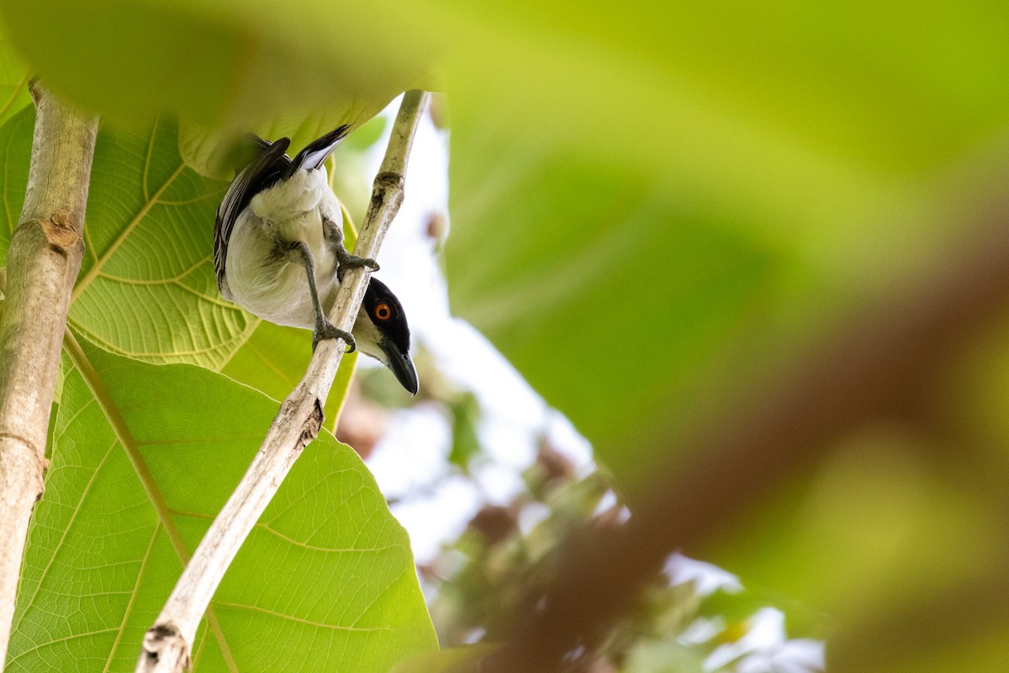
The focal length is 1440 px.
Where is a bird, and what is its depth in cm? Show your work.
Position in the image: (301, 253)
Edge pixels: (248, 136), (409, 393)
Size in pixels = √((409 − 248)² + (393 − 136)²) = 303 px
Physical size ≈ 13.5 cm
Distance from the camera = focal length × physical size ÷ size in pixels = 1440 × 13.5 ÷ 303 = 64.2 cm
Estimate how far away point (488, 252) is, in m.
0.29
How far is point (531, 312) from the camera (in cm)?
28.5
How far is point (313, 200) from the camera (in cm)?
63.7
